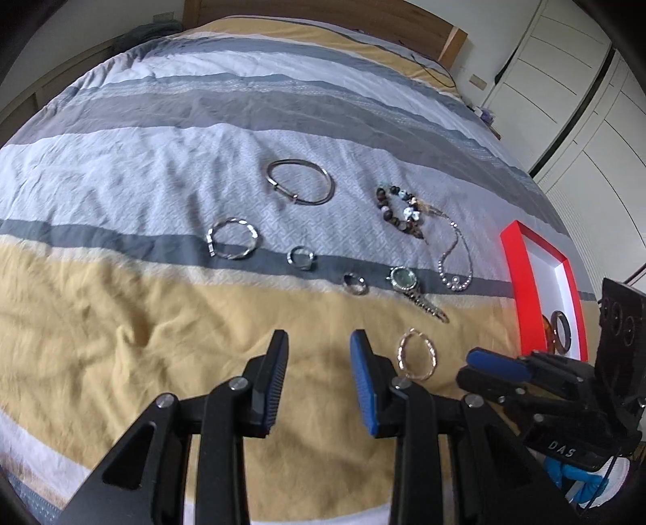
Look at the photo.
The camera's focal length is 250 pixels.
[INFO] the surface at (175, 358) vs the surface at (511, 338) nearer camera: the surface at (175, 358)
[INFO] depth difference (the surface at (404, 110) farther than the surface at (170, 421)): 40 cm
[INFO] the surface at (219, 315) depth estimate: 15 cm
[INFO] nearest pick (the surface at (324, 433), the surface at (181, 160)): the surface at (324, 433)
